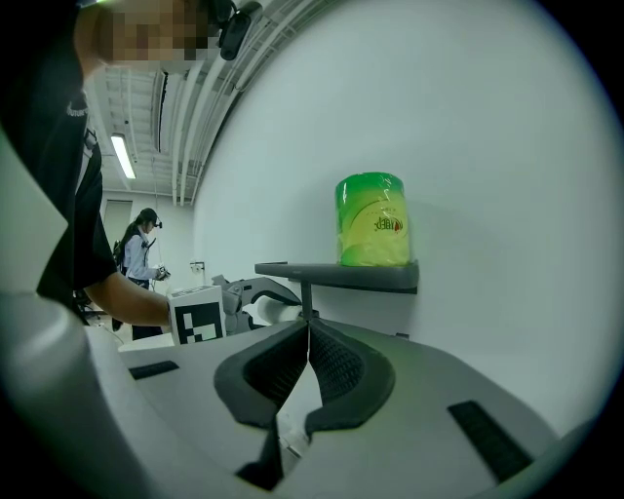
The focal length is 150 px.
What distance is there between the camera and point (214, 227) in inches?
43.91

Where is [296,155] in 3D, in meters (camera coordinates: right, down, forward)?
(-0.036, -0.260, 0.378)

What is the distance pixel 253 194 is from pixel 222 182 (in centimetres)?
70.1

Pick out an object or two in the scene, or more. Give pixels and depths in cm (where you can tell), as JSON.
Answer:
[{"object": "green roll", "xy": [373, 219], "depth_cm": 14.6}, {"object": "person", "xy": [141, 255]}]

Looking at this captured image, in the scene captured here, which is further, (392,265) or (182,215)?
(182,215)

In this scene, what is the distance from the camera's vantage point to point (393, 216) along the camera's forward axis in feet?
0.47

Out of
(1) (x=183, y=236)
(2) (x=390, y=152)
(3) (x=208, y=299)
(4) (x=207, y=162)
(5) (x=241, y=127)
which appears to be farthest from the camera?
(1) (x=183, y=236)

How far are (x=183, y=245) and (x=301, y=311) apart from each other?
4470 millimetres

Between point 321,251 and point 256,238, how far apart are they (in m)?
0.31

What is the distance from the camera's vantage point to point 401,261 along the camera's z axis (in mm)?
138

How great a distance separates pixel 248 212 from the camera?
0.59 m

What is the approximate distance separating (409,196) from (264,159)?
1.745ft

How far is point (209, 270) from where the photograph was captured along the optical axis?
4.477ft

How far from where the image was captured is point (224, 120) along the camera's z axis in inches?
56.26

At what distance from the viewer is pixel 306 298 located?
8.64 inches

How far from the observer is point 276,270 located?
0.25 meters

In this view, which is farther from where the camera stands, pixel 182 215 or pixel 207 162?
pixel 182 215

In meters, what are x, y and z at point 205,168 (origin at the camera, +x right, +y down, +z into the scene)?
(-1.888, -1.423, 2.146)
